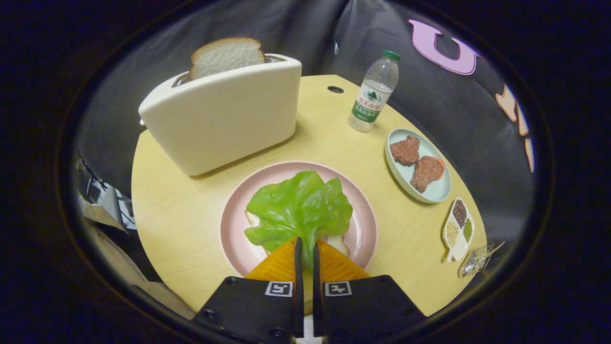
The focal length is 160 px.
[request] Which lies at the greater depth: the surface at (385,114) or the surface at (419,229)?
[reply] the surface at (385,114)
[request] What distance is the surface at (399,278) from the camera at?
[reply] ~18.0 cm
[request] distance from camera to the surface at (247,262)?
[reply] ~16.4 cm
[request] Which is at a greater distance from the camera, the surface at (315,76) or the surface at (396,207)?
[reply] the surface at (315,76)
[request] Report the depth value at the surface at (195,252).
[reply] ~16.3 cm
